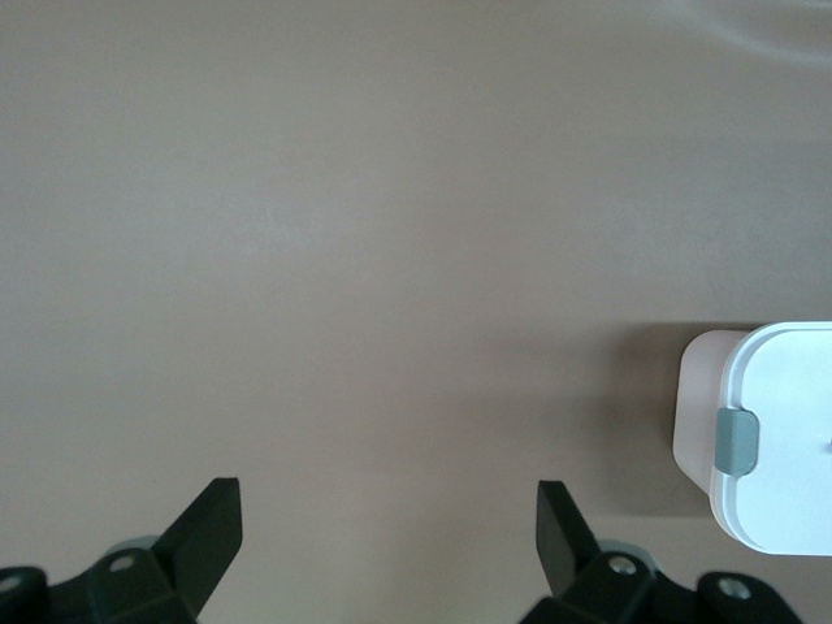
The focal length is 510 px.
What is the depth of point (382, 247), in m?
0.63
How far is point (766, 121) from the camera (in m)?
0.62
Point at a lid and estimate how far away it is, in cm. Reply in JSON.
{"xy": [772, 460], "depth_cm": 50.1}
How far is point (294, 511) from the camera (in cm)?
66.0
